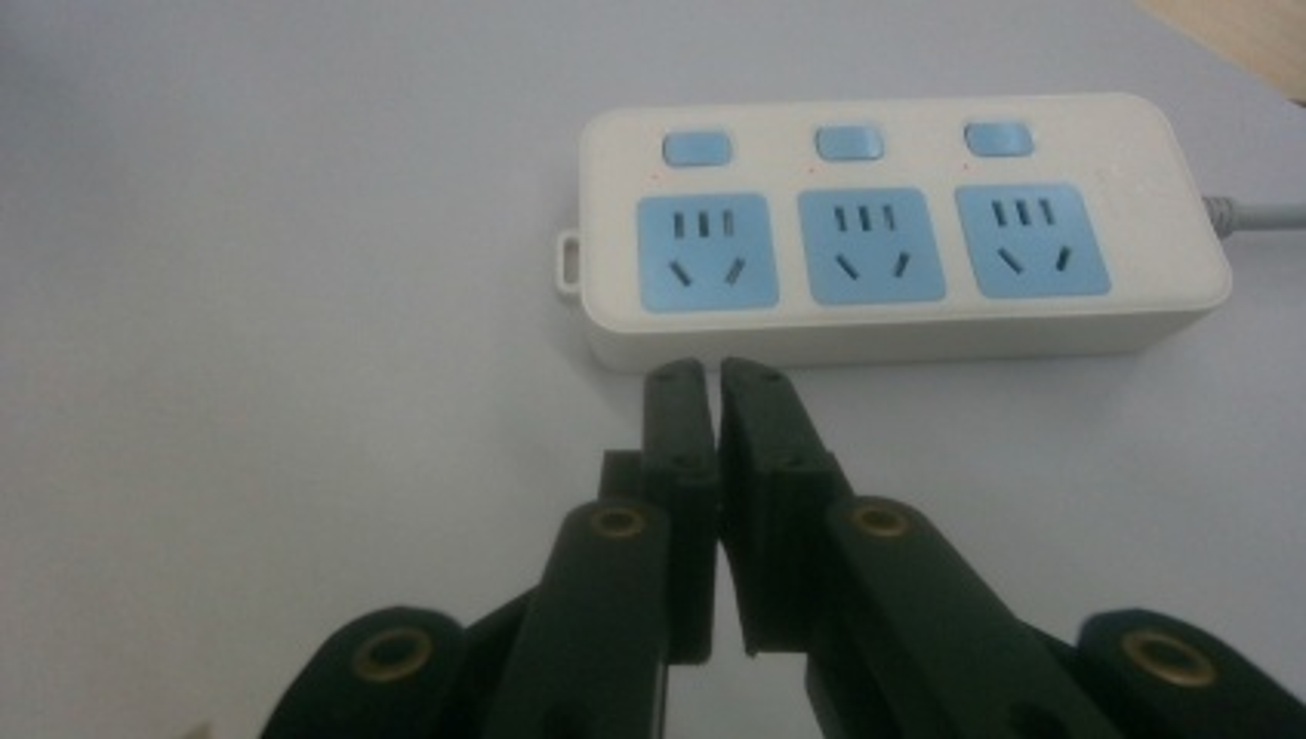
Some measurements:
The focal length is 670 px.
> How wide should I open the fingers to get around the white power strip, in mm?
73 millimeters
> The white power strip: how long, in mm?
179 millimeters
